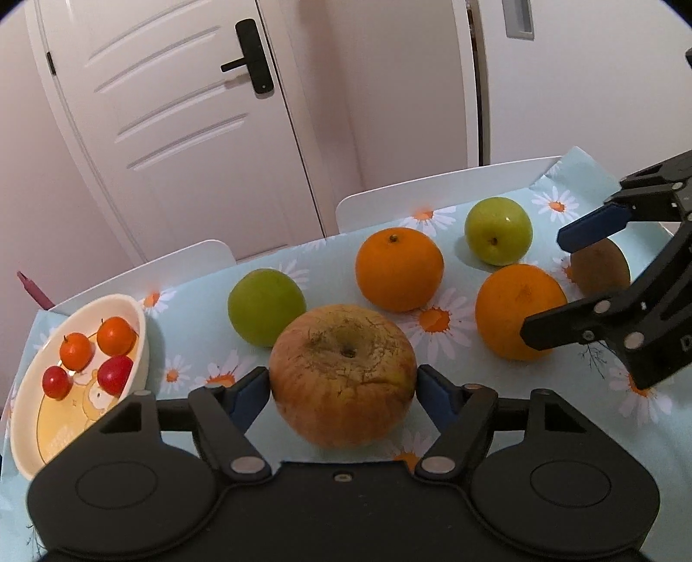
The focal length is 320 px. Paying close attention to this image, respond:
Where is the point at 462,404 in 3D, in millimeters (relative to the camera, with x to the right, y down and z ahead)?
(41, 36, 101)

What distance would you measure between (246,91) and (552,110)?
3.007 feet

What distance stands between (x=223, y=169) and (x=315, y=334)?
42.88 inches

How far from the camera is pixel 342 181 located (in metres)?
1.16

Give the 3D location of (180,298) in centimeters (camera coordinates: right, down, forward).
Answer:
(-15.8, 0.0, 28.3)

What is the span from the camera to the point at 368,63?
559 mm

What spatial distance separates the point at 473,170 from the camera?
28.0 cm

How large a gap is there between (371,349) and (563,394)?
12.3 cm

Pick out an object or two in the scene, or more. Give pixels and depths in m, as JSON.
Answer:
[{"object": "tabletop", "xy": [433, 342], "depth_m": 0.200}]

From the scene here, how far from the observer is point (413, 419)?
165mm

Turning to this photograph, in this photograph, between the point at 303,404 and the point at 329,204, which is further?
the point at 329,204

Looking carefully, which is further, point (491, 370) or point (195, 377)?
point (195, 377)

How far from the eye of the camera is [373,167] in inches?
35.62

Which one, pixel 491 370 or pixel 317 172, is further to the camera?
pixel 317 172

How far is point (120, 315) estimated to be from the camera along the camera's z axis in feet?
0.84

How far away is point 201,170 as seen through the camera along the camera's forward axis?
1009 millimetres

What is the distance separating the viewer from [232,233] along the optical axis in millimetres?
1208

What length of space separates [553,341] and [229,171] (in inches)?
45.21
